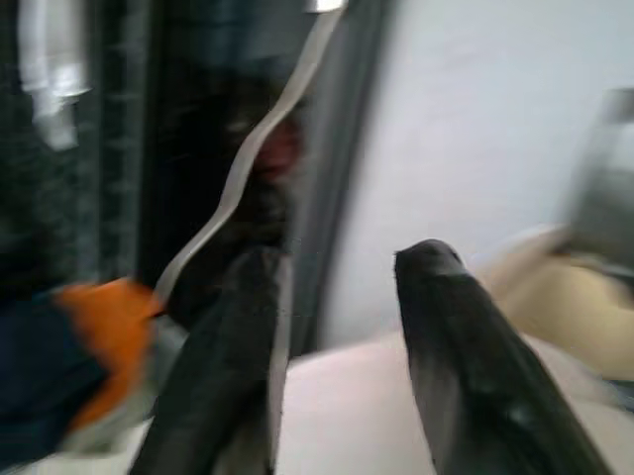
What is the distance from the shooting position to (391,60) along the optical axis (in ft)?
1.951

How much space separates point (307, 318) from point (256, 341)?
70.7 cm

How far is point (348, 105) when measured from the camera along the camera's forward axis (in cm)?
63.6

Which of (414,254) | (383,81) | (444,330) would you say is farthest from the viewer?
(383,81)

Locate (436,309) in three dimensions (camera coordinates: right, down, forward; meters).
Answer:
(0.020, 0.013, 0.069)

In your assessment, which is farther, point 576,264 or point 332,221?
point 332,221

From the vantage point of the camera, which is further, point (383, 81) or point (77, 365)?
point (383, 81)

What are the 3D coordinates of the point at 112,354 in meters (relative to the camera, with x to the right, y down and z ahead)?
(-0.181, 0.109, 0.356)

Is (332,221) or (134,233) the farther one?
(134,233)

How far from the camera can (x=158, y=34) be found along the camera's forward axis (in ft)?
3.338

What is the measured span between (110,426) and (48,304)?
0.114 meters

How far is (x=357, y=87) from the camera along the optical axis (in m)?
0.627

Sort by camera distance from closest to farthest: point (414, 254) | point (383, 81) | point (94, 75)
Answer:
point (414, 254), point (383, 81), point (94, 75)

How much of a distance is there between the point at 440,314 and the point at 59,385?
318mm

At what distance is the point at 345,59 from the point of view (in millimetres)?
624

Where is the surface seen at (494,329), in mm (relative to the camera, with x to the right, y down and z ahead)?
(28, 15, 64)

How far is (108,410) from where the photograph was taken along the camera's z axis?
332mm

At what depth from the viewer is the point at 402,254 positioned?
9.7cm

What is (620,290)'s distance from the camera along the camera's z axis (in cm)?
31.7

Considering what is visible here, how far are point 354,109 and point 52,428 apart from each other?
1.784ft

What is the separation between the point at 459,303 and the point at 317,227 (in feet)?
2.088

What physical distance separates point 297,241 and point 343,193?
0.123m

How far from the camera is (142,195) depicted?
1107 millimetres
